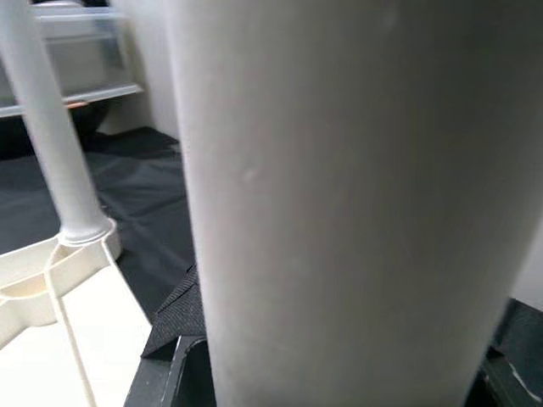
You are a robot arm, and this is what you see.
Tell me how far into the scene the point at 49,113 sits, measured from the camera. 298 mm or so.
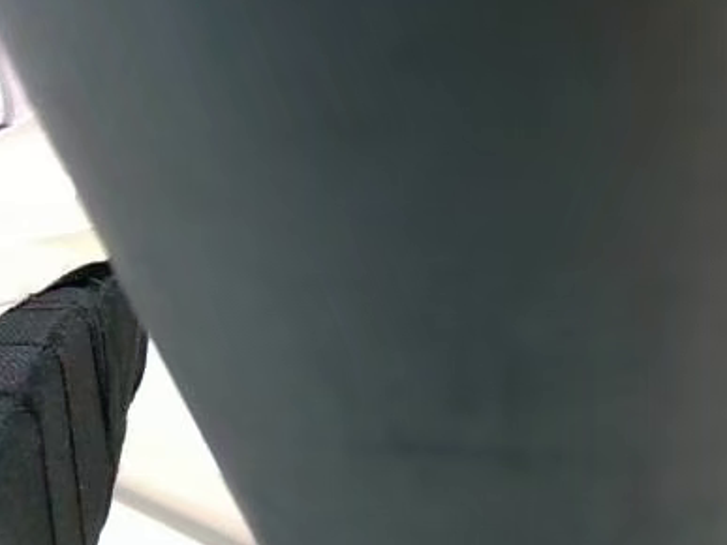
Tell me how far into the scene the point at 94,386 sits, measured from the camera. 81 mm or so.
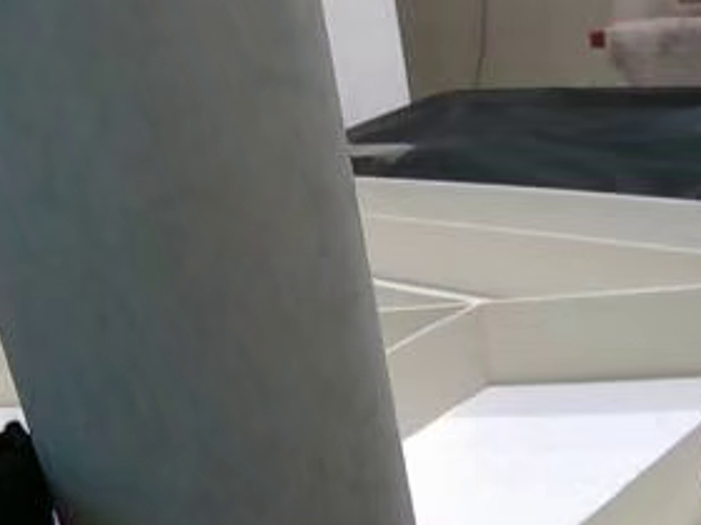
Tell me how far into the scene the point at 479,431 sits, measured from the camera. 313 mm or so.
